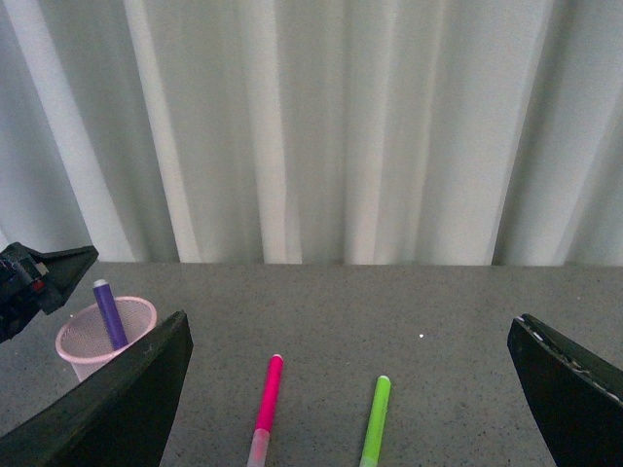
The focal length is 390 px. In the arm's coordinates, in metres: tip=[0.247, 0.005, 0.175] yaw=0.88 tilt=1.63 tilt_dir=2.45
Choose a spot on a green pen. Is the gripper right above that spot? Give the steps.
Green pen: pixel (371, 452)
Where the gripper would land: below the image
Error right in the image ≈ 0.039 m
Error up in the image ≈ 0.146 m
Image right, in the arm's axes = (cos(yaw), sin(yaw)) = (cos(0.88), sin(0.88)) = (0.637, 0.771)
Image up, in the arm's axes = (-sin(yaw), cos(yaw)) = (-0.771, 0.637)
Move = error right × image right + error up × image up = 0.039 × (0.637, 0.771) + 0.146 × (-0.771, 0.637) = (-0.088, 0.123) m
Goal = tip + move = (0.247, 0.005) + (-0.088, 0.123) = (0.159, 0.128) m
Length of the move = √((-0.088)² + 0.123²) = 0.151 m
Lined up (within 0.02 m)? 0.151 ≥ 0.02, so no
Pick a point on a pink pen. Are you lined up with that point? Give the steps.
Pink pen: pixel (274, 377)
Where the gripper would land: below the image
Error right in the image ≈ -0.057 m
Error up in the image ≈ 0.234 m
Image right, in the arm's axes = (cos(yaw), sin(yaw)) = (cos(0.88), sin(0.88)) = (0.637, 0.771)
Image up, in the arm's axes = (-sin(yaw), cos(yaw)) = (-0.771, 0.637)
Move = error right × image right + error up × image up = -0.057 × (0.637, 0.771) + 0.234 × (-0.771, 0.637) = (-0.217, 0.105) m
Goal = tip + move = (0.247, 0.005) + (-0.217, 0.105) = (0.030, 0.110) m
Length of the move = √((-0.217)² + 0.105²) = 0.241 m
Lined up (within 0.02 m)? 0.241 ≥ 0.02, so no
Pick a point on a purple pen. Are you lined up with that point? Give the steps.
Purple pen: pixel (102, 291)
Where the gripper would land: below the image
Error right in the image ≈ -0.220 m
Error up in the image ≈ 0.237 m
Image right, in the arm's axes = (cos(yaw), sin(yaw)) = (cos(0.88), sin(0.88)) = (0.637, 0.771)
Image up, in the arm's axes = (-sin(yaw), cos(yaw)) = (-0.771, 0.637)
Move = error right × image right + error up × image up = -0.220 × (0.637, 0.771) + 0.237 × (-0.771, 0.637) = (-0.323, -0.019) m
Goal = tip + move = (0.247, 0.005) + (-0.323, -0.019) = (-0.076, -0.014) m
Length of the move = √((-0.323)² + (-0.019)²) = 0.324 m
Lined up (within 0.02 m)? 0.324 ≥ 0.02, so no
